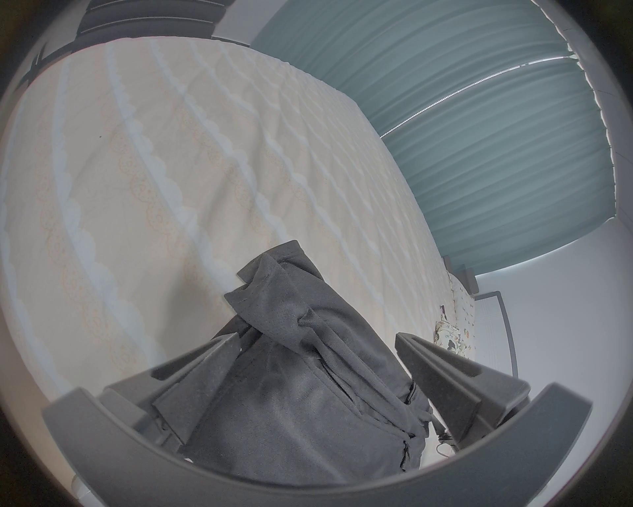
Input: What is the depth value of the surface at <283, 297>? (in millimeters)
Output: 138 mm
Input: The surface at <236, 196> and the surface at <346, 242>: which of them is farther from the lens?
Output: the surface at <346, 242>
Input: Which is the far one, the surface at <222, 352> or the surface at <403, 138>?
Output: the surface at <403, 138>
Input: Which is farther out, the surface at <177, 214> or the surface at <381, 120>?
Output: the surface at <381, 120>
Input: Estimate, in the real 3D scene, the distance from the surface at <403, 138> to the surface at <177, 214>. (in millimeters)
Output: 1576 mm
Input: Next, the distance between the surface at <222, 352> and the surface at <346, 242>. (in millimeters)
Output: 222 mm
